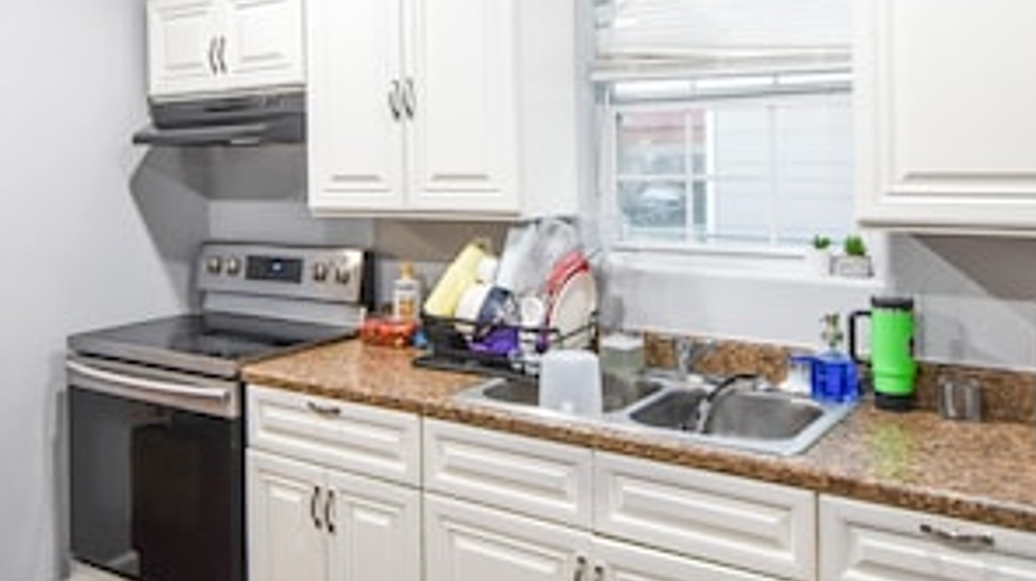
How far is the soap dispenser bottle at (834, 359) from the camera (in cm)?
239.5
